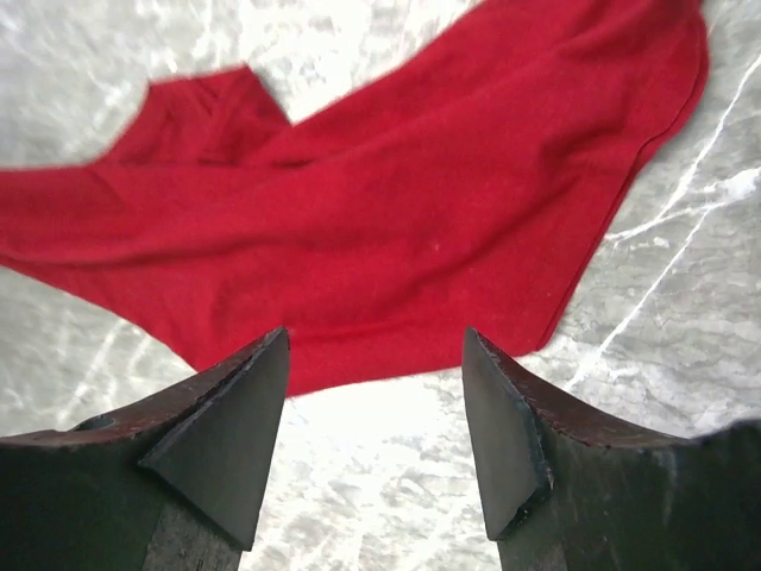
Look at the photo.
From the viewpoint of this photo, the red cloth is 11 inches away.
